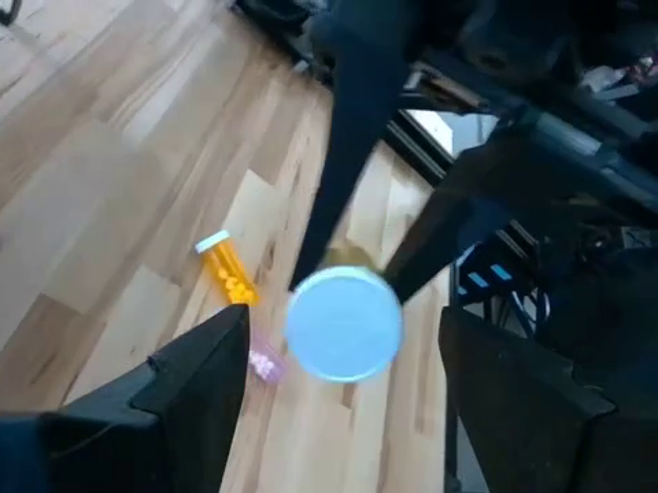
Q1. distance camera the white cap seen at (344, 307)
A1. Roughly 10.3 cm

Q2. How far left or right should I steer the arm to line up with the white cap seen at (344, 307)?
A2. 0.3 cm left

